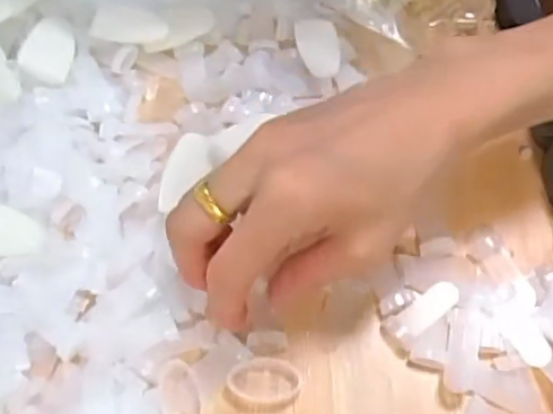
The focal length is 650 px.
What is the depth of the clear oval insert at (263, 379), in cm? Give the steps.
Edge pixels: (226, 382), (300, 382)
True span ≈ 3.3 cm
Span in the image = 300 - 226 = 74 px
Depth = focal length × true span / span in the image = 650 × 3.3 / 74 = 29.0 cm
